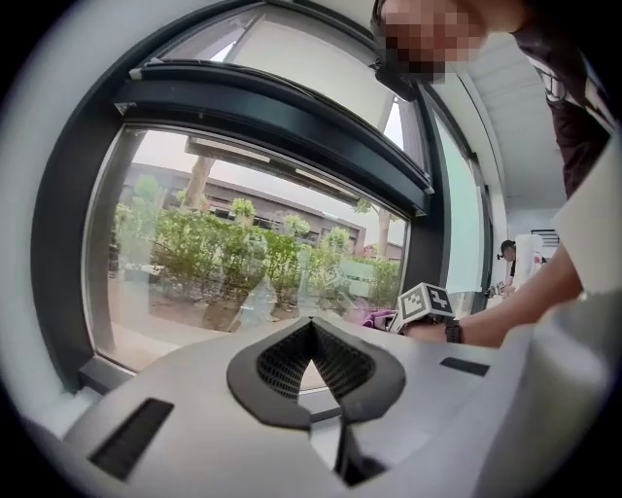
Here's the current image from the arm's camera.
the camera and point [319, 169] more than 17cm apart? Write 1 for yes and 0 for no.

1

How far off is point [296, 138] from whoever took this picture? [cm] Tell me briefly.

Its depth is about 22.1cm.

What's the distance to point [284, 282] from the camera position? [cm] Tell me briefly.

Roughly 32.3cm from the viewpoint.

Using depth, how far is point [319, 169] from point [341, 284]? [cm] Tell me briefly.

About 28.3cm.

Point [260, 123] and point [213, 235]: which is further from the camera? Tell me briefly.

Probably point [213, 235].

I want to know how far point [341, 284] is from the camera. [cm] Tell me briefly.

Roughly 37.0cm.

